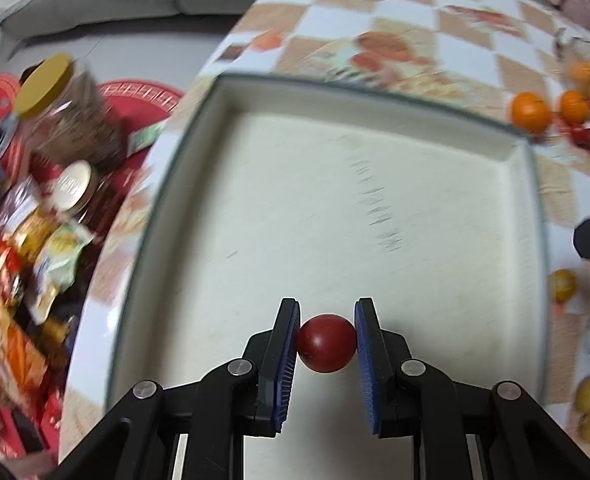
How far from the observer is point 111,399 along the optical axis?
0.119m

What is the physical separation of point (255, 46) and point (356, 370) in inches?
10.29

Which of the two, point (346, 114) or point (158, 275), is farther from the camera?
point (346, 114)

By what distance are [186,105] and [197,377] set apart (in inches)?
7.52

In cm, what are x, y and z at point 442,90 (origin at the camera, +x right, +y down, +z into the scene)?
(11.8, -12.2, 21.4)

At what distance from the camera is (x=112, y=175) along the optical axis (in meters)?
0.429

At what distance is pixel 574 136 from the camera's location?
0.615ft

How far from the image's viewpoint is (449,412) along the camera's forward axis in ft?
0.194

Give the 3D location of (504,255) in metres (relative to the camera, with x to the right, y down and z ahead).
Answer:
(0.130, 0.011, 0.165)

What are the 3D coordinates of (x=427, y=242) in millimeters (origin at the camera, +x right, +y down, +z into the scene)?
(76, 2, 169)

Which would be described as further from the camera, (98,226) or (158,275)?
(98,226)

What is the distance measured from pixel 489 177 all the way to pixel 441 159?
38 millimetres

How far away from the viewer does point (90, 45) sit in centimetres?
115.3

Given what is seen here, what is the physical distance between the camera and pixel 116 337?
0.129 meters

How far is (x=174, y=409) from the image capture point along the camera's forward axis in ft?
0.232

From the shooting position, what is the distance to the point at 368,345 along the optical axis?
0.091 metres

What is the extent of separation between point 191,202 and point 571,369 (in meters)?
0.275

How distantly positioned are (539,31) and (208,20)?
50.38 inches

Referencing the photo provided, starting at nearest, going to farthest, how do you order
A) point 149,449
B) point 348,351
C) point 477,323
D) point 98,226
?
1. point 149,449
2. point 348,351
3. point 477,323
4. point 98,226

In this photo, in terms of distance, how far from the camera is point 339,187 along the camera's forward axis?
18.3 centimetres

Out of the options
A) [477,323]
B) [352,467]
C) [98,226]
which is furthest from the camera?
[98,226]

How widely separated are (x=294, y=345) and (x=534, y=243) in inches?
5.99

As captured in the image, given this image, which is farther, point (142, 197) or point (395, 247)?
point (142, 197)
